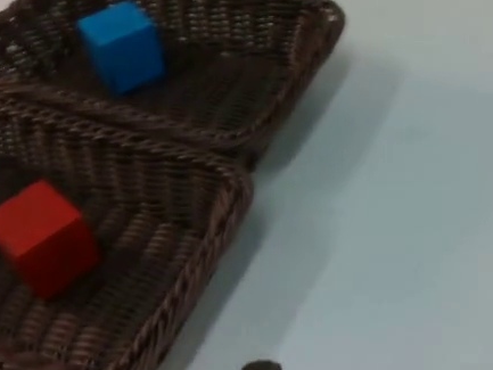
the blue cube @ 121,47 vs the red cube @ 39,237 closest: The red cube.
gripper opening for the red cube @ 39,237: 5 centimeters.
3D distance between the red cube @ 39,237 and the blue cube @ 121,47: 20 centimeters.
